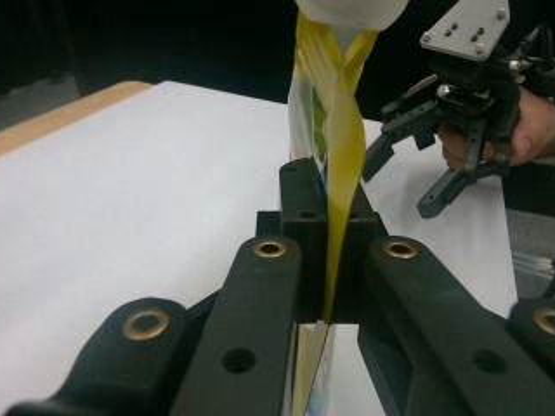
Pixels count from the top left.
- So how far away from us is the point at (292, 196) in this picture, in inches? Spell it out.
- four inches
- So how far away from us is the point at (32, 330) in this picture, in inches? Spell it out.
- nine inches
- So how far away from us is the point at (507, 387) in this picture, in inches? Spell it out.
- two inches
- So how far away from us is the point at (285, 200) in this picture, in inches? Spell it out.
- four inches
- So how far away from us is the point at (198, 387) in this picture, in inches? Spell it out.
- two inches
